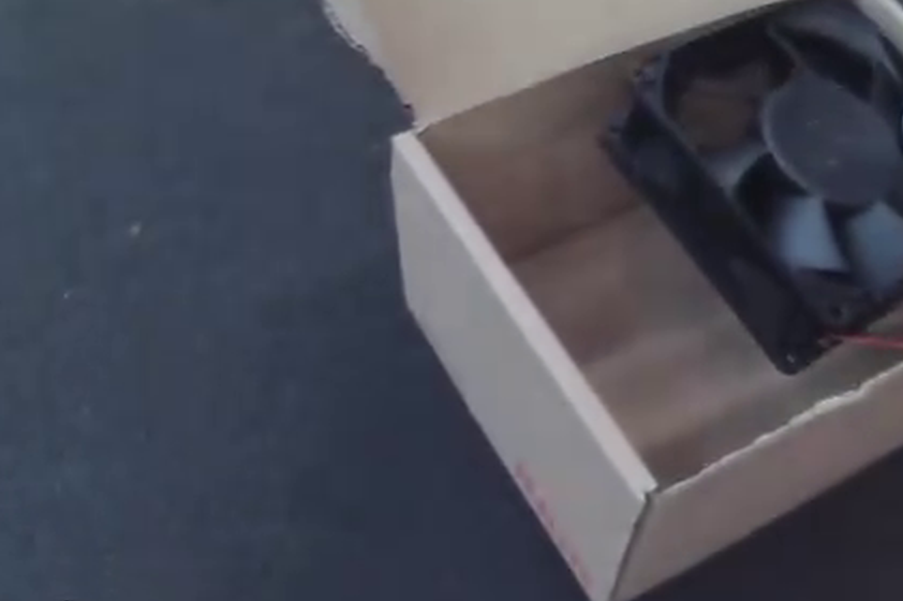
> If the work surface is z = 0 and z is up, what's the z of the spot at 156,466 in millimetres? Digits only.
0
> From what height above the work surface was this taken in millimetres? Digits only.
337
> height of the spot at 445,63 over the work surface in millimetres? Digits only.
97
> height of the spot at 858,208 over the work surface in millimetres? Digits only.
88
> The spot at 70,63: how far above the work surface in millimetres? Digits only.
0
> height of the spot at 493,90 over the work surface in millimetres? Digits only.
90
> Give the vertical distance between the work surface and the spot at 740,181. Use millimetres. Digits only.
84
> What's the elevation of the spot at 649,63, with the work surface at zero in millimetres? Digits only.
86
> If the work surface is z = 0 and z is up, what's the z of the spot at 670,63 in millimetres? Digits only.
90
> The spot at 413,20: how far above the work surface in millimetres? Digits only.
105
